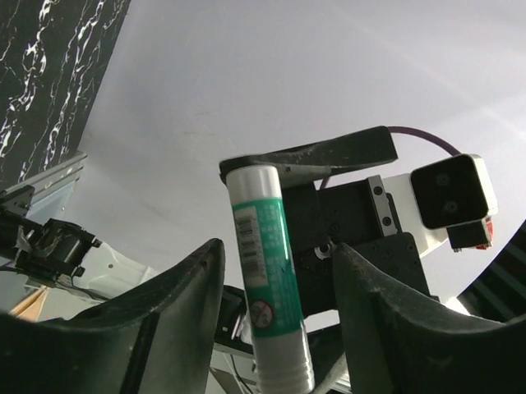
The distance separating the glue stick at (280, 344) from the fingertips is 41 mm.
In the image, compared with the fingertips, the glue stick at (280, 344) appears lower.
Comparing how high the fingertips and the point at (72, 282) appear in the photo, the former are higher.
